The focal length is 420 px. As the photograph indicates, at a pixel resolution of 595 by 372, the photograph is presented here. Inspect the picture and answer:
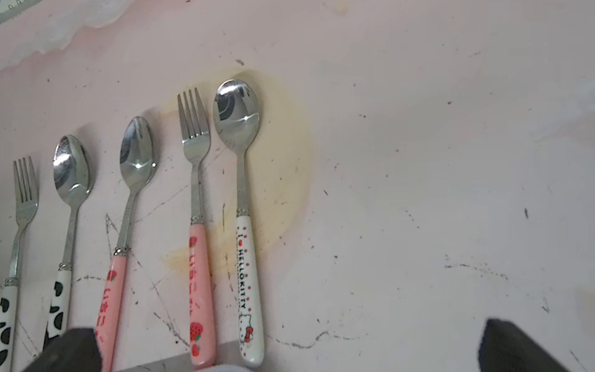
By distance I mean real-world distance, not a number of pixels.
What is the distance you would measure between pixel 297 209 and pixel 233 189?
51mm

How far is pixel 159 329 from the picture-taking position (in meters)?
0.297

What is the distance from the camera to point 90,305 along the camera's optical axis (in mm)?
319

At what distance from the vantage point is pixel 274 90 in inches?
12.27

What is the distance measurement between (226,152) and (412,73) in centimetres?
14.5

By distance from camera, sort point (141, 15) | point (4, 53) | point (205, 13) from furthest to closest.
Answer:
point (4, 53), point (141, 15), point (205, 13)

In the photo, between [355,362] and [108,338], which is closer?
[355,362]

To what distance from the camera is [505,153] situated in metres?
0.251

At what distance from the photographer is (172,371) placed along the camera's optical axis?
286mm

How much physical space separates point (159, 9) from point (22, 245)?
0.226 metres

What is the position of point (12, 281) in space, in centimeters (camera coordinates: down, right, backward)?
(6.9, -23.0, -34.5)

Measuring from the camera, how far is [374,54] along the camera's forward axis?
0.292 metres

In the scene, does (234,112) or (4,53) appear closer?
(234,112)

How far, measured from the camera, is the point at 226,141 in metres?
0.301

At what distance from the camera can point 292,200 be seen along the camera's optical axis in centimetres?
28.7

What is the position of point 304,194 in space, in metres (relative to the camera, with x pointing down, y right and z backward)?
(0.003, 0.005, -0.285)

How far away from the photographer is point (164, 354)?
0.956ft

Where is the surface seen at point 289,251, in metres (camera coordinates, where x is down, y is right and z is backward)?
(0.038, -0.005, -0.280)

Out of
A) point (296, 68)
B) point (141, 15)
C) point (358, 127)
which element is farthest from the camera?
point (141, 15)

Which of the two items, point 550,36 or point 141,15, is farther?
point 141,15

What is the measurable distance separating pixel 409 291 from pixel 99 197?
0.247 m

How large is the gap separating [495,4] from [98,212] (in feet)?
1.084

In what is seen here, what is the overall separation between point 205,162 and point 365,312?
150 mm
